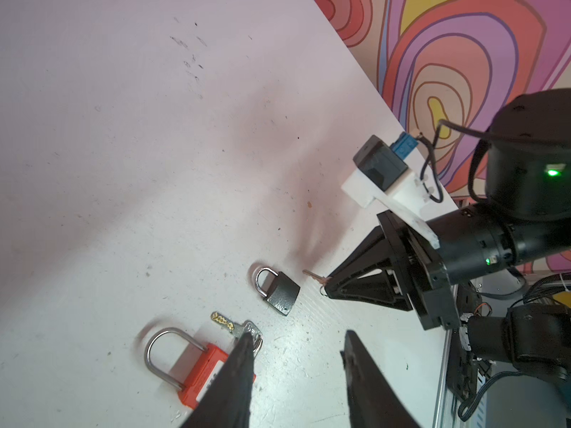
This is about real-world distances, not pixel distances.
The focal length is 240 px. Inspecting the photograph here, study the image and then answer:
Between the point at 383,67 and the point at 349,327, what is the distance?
485 mm

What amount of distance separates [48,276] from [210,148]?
158 mm

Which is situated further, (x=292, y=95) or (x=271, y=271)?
(x=292, y=95)

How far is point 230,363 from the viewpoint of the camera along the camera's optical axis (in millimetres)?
76

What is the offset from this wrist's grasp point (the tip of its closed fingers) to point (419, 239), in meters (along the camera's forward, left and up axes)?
(0.098, -0.107, 0.030)

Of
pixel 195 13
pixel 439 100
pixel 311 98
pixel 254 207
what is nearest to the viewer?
pixel 254 207

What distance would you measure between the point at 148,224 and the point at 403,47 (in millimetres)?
526

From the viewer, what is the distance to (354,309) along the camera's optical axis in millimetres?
304

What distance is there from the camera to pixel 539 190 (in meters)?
0.143

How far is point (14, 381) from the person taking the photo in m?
0.156

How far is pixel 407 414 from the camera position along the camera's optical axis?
0.058m

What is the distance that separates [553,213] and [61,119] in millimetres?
366

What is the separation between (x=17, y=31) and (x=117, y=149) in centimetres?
10.8

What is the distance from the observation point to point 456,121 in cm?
48.0

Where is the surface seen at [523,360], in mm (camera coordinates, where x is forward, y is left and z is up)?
(311, -326, -187)

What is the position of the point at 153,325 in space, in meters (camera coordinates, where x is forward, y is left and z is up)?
(0.196, 0.103, -0.081)

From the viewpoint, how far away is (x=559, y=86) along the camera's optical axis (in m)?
0.366

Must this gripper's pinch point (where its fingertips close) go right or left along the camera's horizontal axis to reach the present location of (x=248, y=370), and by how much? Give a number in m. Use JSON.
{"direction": "left", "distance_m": 0.017}

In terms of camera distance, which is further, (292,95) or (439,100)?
(439,100)

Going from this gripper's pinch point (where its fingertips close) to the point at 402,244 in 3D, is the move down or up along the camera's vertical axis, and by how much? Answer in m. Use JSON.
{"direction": "up", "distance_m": 0.025}

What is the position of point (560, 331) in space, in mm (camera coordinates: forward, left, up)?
(293, -359, -143)

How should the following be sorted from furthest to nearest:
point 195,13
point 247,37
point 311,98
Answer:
1. point 311,98
2. point 247,37
3. point 195,13

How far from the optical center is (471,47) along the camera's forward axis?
0.396 meters

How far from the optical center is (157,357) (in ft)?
0.631

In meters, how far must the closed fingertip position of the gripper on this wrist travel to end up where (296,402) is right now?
0.190

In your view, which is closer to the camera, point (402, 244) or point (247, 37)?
point (402, 244)

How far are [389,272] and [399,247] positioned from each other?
0.027 meters
